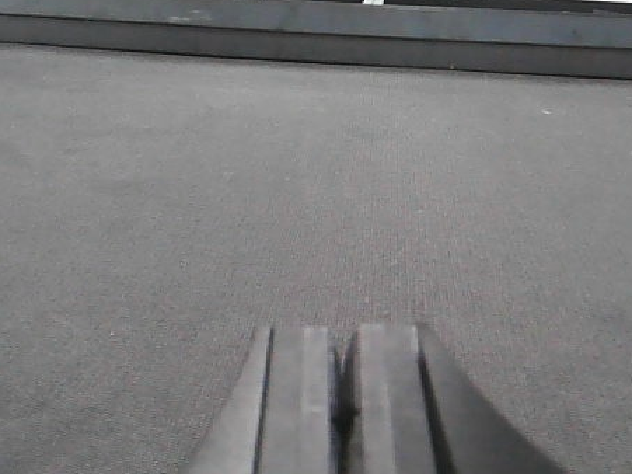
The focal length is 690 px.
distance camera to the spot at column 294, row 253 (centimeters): 45.1
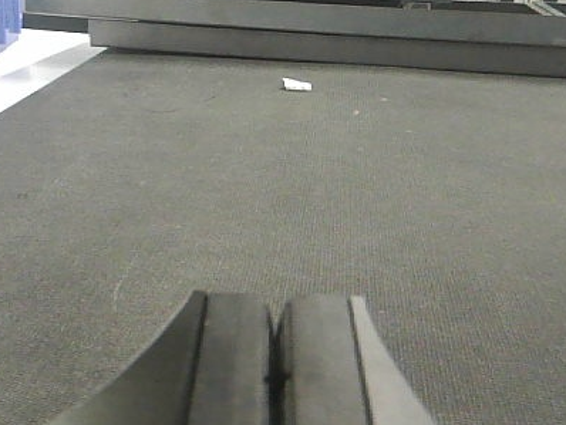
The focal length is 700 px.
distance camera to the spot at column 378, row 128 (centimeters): 70.1
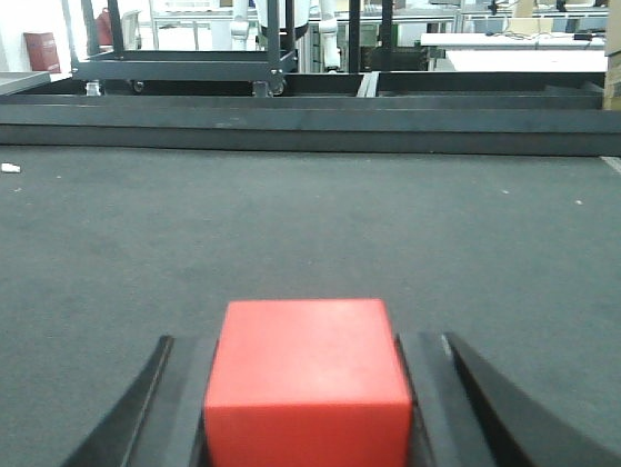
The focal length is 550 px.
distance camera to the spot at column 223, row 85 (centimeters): 169.2
